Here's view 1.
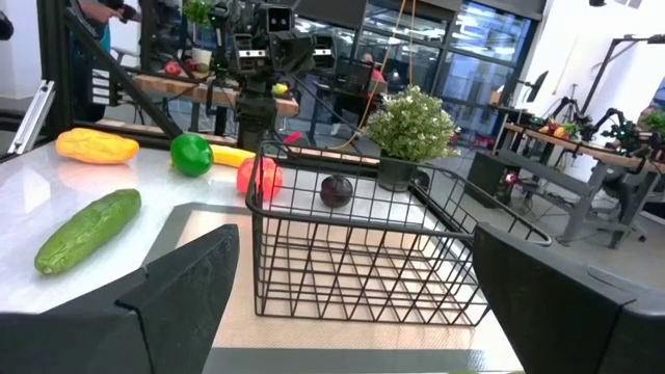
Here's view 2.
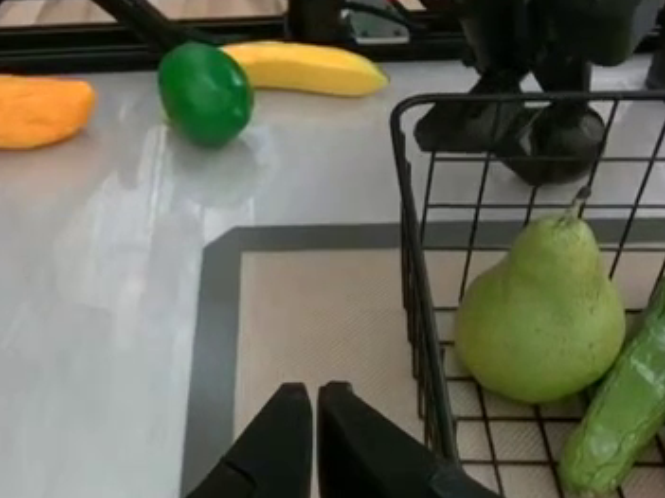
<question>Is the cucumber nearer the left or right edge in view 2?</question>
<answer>right</answer>
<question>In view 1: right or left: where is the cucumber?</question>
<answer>left</answer>
